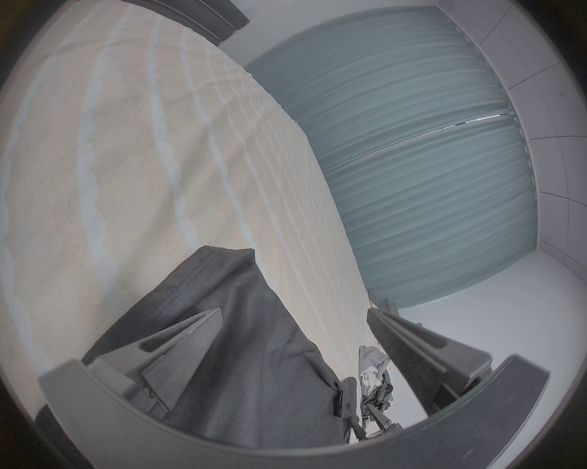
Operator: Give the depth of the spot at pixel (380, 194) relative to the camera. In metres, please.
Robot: 1.34 m
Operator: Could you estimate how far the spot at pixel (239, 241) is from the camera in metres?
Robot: 0.18 m
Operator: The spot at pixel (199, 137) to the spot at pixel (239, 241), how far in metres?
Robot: 0.14 m
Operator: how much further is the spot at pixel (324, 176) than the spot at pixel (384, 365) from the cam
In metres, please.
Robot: 1.00 m
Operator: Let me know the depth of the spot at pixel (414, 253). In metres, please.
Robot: 1.37 m
